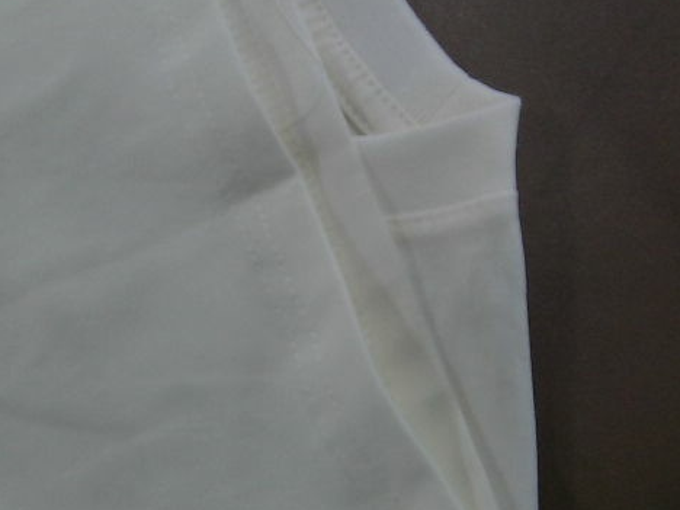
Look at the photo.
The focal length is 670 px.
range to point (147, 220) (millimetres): 167
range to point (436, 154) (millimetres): 159
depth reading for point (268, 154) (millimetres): 166
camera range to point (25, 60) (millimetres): 175
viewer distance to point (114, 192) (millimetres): 169
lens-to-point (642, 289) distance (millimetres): 156
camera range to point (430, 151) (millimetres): 159
